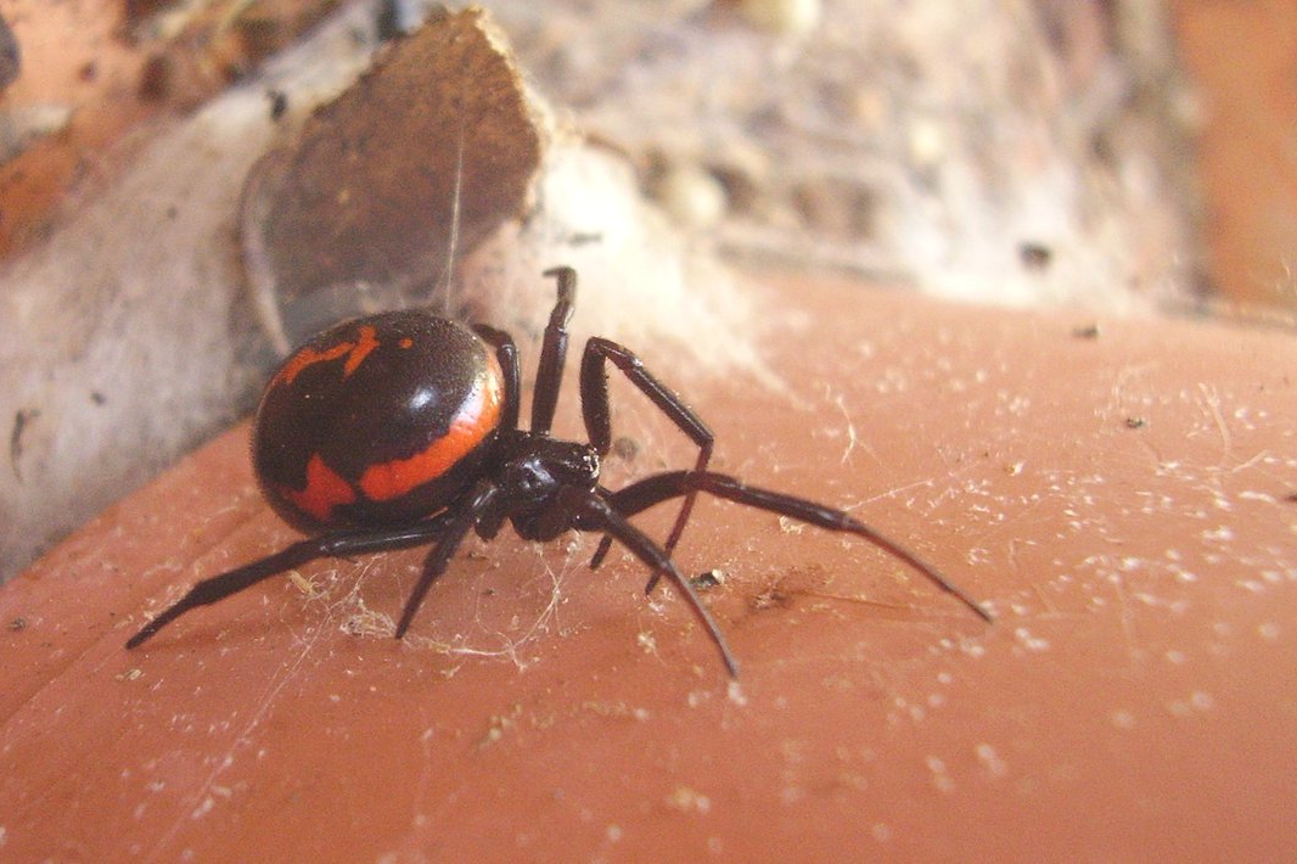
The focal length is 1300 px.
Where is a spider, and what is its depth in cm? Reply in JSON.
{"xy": [470, 454], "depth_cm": 5.0}
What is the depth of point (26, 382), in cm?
6.1
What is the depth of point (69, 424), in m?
0.061
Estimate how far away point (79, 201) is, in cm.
6.4
